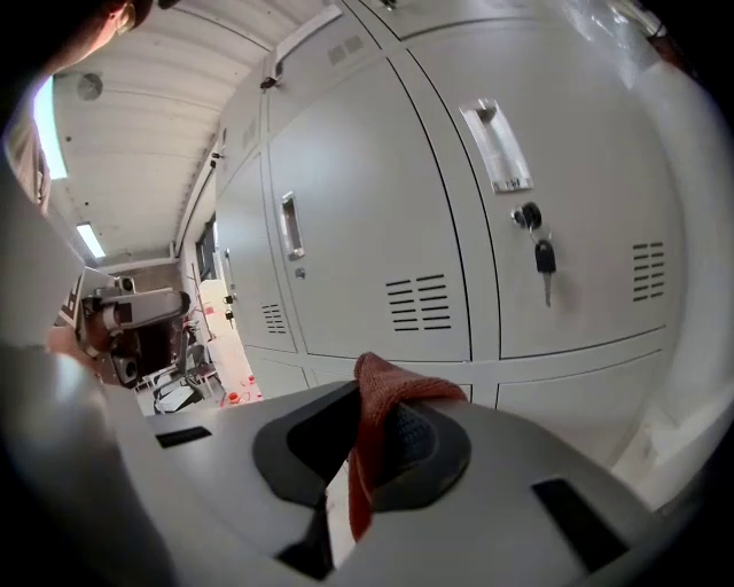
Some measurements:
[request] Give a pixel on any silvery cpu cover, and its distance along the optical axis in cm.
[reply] I can't see the silvery cpu cover here.
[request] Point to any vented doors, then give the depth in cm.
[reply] (367,228), 19.9 centimetres
